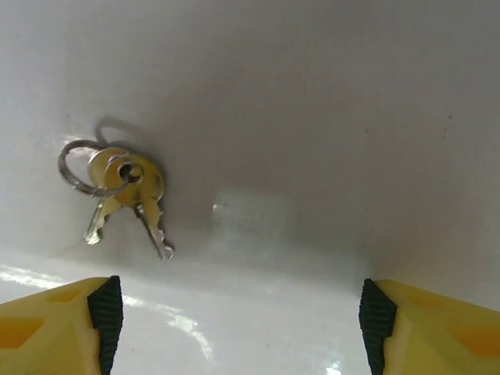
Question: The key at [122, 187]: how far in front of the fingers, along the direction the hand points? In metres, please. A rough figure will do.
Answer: 0.01 m

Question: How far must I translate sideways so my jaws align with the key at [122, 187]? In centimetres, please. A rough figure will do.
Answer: left 3 cm

